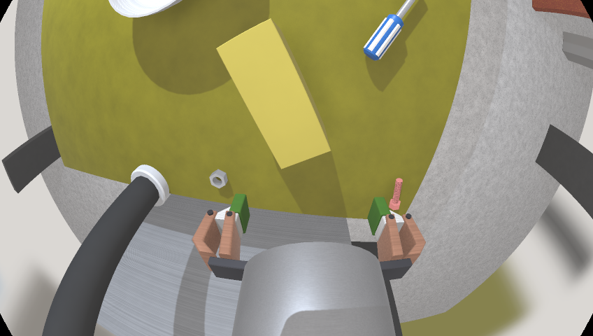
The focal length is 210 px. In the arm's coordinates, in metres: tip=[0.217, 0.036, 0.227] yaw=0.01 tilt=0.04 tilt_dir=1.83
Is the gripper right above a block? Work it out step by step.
Block: at (275, 93)
Where the gripper would land: (307, 137)
Error right in the image: about -0.034 m
Error up in the image: about 0.076 m
Image right, in the arm's axes = (cos(yaw), sin(yaw)) = (cos(0.01), sin(0.01)) = (1.000, 0.010)
Image up, in the arm's axes = (-sin(yaw), cos(yaw)) = (-0.010, 1.000)
Move = error right * image right + error up * image up = -0.034 * (1.000, 0.010) + 0.076 * (-0.010, 1.000) = (-0.035, 0.076) m
Goal = tip + move = (0.217, 0.036) + (-0.035, 0.076) = (0.182, 0.112) m
Distance to move = sqrt((-0.035)^2 + 0.076^2) = 0.084 m
Lined up (within 0.02 m)? 0.084 >= 0.02, so no
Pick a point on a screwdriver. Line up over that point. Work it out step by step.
Screwdriver: at (386, 33)
Where the gripper would land: (307, 137)
Error right in the image: about 0.086 m
Error up in the image: about 0.150 m
Image right, in the arm's axes = (cos(yaw), sin(yaw)) = (cos(0.01), sin(0.01)) = (1.000, 0.010)
Image up, in the arm's axes = (-sin(yaw), cos(yaw)) = (-0.010, 1.000)
Move = error right * image right + error up * image up = 0.086 * (1.000, 0.010) + 0.150 * (-0.010, 1.000) = (0.084, 0.151) m
Goal = tip + move = (0.217, 0.036) + (0.084, 0.151) = (0.301, 0.187) m
Distance to move = sqrt(0.084^2 + 0.151^2) = 0.173 m
Lined up before moving (within 0.02 m)? 0.173 >= 0.02, so no
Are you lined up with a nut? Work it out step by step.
Nut: at (217, 181)
Where the gripper would land: (307, 137)
Error right in the image: about -0.147 m
Error up in the image: about -0.080 m
Image right, in the arm's axes = (cos(yaw), sin(yaw)) = (cos(0.01), sin(0.01)) = (1.000, 0.010)
Image up, in the arm's axes = (-sin(yaw), cos(yaw)) = (-0.010, 1.000)
Move = error right * image right + error up * image up = -0.147 * (1.000, 0.010) + (-0.080) * (-0.010, 1.000) = (-0.146, -0.081) m
Goal = tip + move = (0.217, 0.036) + (-0.146, -0.081) = (0.071, -0.045) m
Distance to move = sqrt((-0.146)^2 + (-0.081)^2) = 0.167 m
Lined up (within 0.02 m)? 0.167 >= 0.02, so no
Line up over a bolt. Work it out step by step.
Bolt: at (396, 195)
Where the gripper would land: (307, 137)
Error right in the image: about 0.155 m
Error up in the image: about -0.090 m
Image right, in the arm's axes = (cos(yaw), sin(yaw)) = (cos(0.01), sin(0.01)) = (1.000, 0.010)
Image up, in the arm's axes = (-sin(yaw), cos(yaw)) = (-0.010, 1.000)
Move = error right * image right + error up * image up = 0.155 * (1.000, 0.010) + (-0.090) * (-0.010, 1.000) = (0.156, -0.088) m
Goal = tip + move = (0.217, 0.036) + (0.156, -0.088) = (0.373, -0.052) m
Distance to move = sqrt(0.156^2 + (-0.088)^2) = 0.179 m
Lined up before moving (within 0.02 m)? 0.179 >= 0.02, so no
